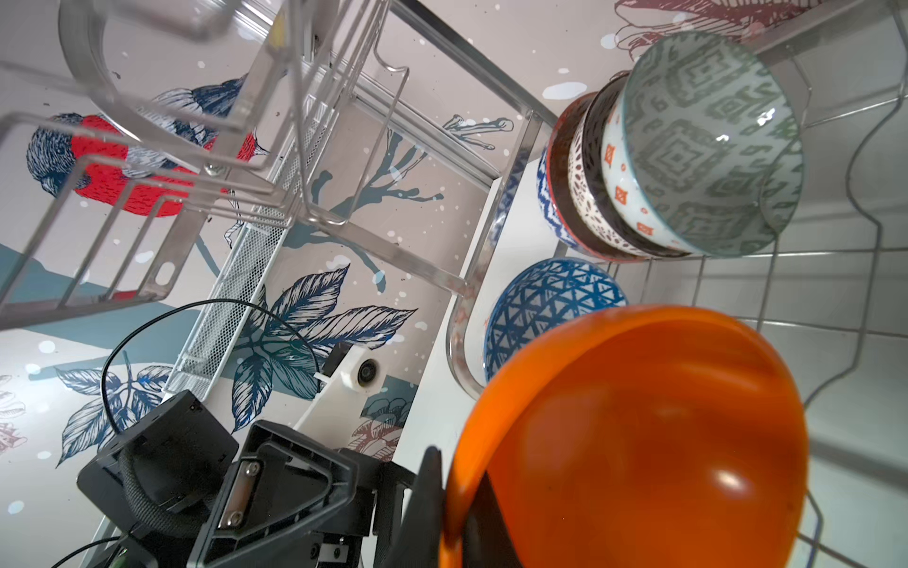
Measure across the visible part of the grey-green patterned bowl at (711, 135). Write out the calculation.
Actual span ≈ 11.8 cm
Edge pixels: (656, 43), (769, 244)
Apparent span = √((769 − 656)² + (244 − 43)²) = 231 px
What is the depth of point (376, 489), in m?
0.251
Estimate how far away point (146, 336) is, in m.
0.502
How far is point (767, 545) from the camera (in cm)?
9.9
